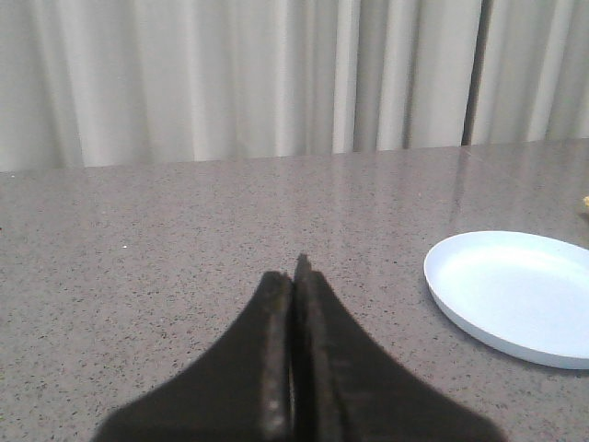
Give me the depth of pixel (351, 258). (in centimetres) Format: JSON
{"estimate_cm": 46.2}

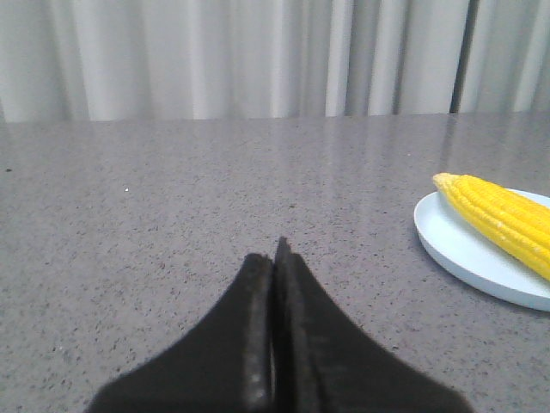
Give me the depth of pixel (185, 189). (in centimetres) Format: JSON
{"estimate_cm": 48.2}

